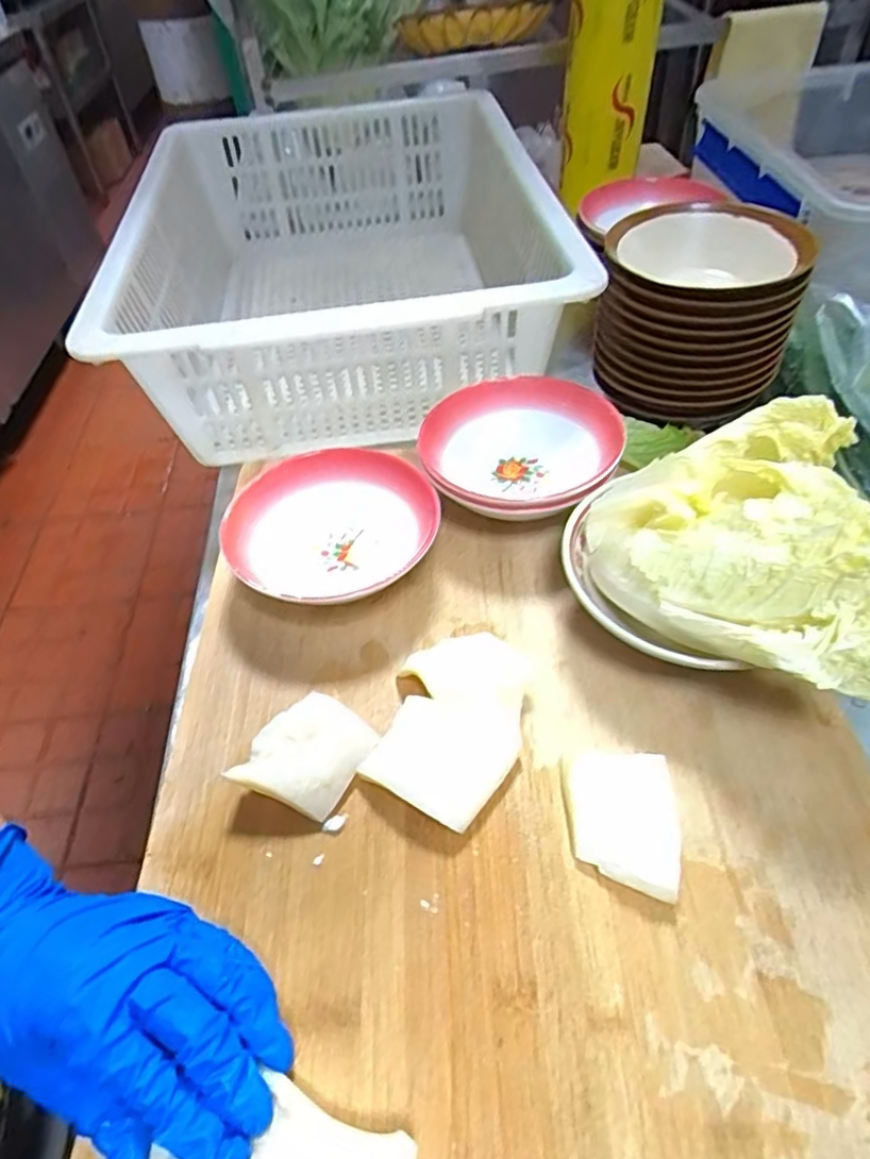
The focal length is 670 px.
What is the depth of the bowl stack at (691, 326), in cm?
51.3
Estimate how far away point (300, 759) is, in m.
0.339
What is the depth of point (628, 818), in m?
0.317
